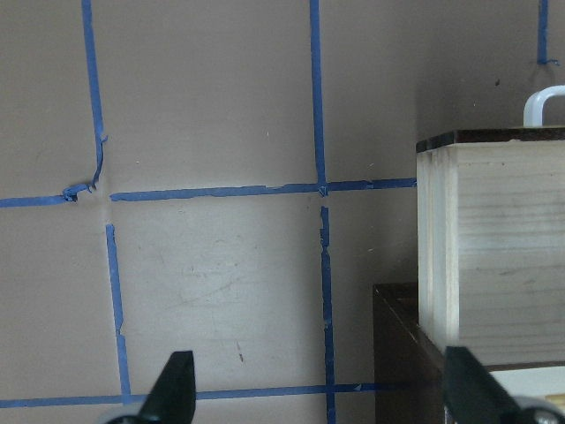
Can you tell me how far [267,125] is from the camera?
0.448 meters

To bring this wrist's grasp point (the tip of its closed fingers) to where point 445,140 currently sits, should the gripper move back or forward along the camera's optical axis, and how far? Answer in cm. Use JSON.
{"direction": "forward", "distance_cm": 12.1}

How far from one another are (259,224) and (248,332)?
127 mm

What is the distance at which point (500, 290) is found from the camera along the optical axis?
0.344 meters

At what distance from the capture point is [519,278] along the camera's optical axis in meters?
0.343

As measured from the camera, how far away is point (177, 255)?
18.28 inches

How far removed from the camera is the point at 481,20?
435 mm

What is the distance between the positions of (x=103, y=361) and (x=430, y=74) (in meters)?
0.492

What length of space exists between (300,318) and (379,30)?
1.080 ft

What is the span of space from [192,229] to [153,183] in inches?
2.64

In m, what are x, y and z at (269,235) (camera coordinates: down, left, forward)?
(0.025, 0.017, 0.462)

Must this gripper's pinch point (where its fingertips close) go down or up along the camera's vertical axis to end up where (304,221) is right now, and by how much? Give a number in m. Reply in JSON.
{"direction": "up", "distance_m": 0.049}

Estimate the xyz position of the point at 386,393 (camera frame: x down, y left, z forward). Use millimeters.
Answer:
(187, -105, 425)

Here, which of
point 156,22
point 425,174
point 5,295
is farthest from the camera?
point 5,295

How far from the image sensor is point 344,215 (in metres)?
0.460

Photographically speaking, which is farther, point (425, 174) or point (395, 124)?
point (395, 124)

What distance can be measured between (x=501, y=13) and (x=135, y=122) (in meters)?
0.410

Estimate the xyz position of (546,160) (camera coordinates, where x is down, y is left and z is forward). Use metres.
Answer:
(-0.044, -0.214, 0.335)

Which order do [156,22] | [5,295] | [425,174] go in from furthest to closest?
[5,295] > [156,22] > [425,174]

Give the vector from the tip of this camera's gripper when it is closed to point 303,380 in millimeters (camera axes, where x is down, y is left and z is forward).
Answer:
(139, -9, 322)

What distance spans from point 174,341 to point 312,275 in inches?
7.01

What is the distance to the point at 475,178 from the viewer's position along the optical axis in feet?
1.107

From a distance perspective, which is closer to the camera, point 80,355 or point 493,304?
point 493,304

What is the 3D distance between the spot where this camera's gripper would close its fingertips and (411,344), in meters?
0.199

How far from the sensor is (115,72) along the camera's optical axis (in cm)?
44.0

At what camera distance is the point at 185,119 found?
44.6 cm
